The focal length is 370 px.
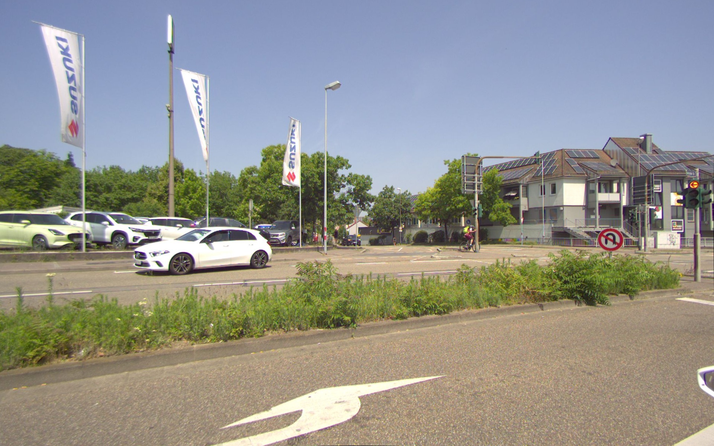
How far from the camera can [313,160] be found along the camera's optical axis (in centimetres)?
2945

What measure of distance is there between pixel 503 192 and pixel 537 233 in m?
7.35

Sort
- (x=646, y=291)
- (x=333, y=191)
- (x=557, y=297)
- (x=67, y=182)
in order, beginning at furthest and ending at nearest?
(x=67, y=182)
(x=333, y=191)
(x=646, y=291)
(x=557, y=297)

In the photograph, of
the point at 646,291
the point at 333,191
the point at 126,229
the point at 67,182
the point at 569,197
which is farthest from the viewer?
the point at 67,182

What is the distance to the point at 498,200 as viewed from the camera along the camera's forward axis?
44.8 metres

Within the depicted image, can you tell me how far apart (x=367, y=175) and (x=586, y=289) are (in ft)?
76.8

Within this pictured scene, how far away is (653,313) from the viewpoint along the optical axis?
22.2ft

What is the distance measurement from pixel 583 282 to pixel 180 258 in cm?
1055

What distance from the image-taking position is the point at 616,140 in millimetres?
45628

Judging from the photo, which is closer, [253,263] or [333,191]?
[253,263]

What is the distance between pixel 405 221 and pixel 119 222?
2516 inches

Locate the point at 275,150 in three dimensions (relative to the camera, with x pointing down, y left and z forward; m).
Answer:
(-12.05, 14.01, 60.83)

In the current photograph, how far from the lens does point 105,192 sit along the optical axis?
198 ft

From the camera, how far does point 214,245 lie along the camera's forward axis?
1167 cm

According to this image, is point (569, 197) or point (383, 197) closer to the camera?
point (569, 197)

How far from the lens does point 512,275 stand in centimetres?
814

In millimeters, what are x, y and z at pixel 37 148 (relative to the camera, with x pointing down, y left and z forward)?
(-13321, 58220, 66173)

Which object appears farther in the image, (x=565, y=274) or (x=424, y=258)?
(x=424, y=258)

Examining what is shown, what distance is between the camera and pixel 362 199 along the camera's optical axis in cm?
3179

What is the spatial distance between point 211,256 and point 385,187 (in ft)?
203

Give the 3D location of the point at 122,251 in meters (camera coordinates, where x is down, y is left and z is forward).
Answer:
(0.95, 9.25, 14.27)

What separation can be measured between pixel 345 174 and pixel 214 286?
2388 centimetres

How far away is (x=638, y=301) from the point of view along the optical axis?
770 centimetres
